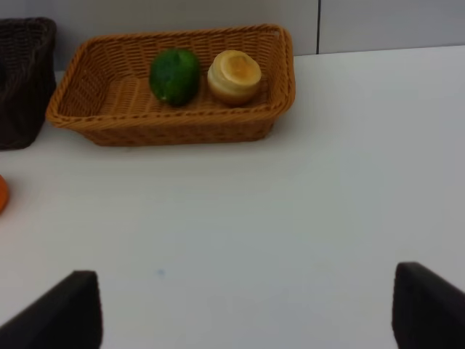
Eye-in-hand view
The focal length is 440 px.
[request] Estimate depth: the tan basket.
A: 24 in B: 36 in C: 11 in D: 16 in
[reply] A: 24 in
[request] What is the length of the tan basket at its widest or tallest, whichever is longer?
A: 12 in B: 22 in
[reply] A: 12 in
